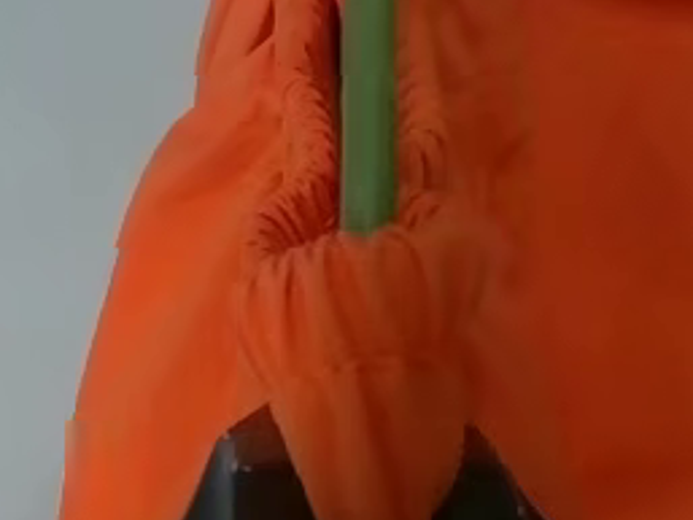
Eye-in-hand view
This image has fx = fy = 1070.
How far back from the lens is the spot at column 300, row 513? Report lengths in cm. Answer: about 6.8 cm
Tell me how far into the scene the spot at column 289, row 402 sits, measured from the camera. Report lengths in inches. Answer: about 2.7 in
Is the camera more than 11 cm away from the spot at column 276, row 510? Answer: no
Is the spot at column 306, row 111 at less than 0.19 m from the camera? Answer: yes
